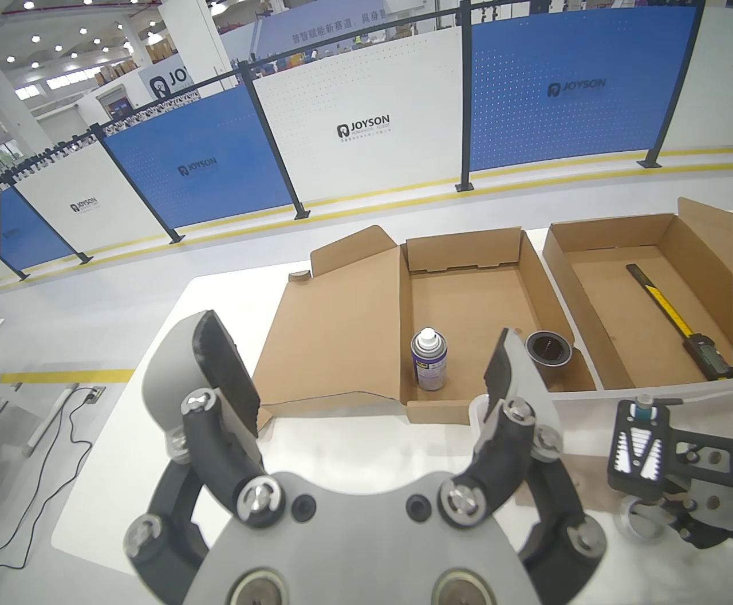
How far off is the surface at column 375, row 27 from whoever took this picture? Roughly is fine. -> 1630 millimeters
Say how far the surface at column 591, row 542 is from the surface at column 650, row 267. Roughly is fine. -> 596 millimeters
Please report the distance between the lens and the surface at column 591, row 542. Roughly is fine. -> 60 millimeters
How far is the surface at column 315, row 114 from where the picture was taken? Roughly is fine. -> 1997 millimeters
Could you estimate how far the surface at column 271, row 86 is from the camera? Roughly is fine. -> 1876 millimeters
